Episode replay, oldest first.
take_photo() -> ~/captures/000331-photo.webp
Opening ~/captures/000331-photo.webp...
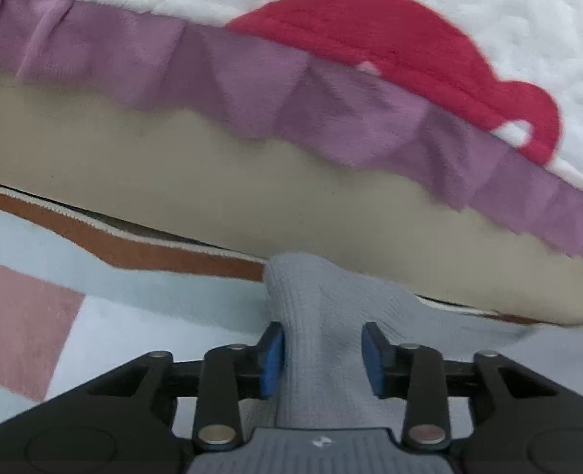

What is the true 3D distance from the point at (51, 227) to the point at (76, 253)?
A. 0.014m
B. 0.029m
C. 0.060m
B.
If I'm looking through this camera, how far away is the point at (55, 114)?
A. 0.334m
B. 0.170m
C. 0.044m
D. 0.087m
B.
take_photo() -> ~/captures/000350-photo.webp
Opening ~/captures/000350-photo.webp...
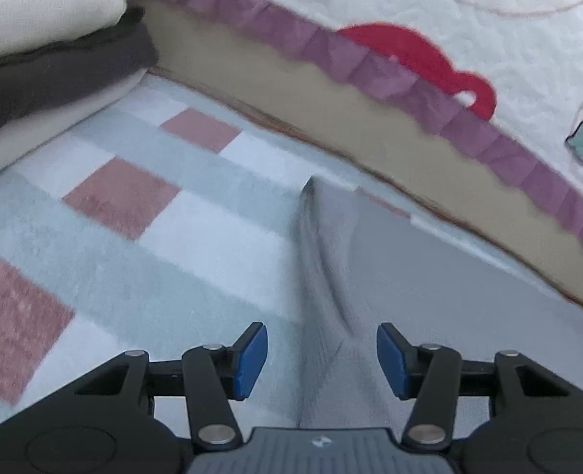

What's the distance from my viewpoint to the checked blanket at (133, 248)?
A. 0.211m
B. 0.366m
A.
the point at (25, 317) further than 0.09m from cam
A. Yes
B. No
A.
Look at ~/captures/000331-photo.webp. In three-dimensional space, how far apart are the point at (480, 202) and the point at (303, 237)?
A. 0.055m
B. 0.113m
B.
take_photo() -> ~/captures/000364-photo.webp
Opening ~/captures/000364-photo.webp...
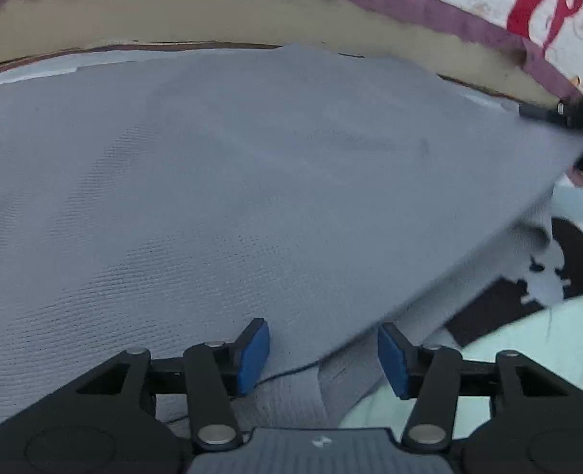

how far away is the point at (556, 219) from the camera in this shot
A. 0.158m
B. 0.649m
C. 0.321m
C.
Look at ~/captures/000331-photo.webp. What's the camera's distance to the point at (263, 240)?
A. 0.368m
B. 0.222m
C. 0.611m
B.
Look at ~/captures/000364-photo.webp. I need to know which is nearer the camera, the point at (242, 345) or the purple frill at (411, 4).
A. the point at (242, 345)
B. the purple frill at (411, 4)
A.
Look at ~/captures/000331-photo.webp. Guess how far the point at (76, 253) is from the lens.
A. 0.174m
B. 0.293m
A.
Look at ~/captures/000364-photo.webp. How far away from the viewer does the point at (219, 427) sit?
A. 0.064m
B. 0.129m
A.
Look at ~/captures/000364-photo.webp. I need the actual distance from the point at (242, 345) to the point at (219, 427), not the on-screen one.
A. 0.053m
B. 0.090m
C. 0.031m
A.
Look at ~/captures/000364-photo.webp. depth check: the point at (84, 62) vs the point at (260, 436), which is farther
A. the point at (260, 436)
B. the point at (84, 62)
B.
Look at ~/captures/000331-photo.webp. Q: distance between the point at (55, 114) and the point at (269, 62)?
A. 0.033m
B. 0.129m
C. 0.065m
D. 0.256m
B.
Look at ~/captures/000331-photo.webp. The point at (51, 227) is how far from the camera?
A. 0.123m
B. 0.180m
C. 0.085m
B.
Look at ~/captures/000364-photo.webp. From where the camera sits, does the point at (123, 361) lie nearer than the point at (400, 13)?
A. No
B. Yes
B.
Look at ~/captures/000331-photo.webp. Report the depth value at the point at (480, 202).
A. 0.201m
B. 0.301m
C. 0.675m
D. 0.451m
A.
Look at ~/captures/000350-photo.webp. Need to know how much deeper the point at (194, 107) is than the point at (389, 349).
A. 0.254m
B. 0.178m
A.
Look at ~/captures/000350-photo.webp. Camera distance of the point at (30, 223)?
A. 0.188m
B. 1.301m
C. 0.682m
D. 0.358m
A.
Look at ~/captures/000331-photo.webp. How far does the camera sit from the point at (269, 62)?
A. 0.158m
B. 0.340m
A.
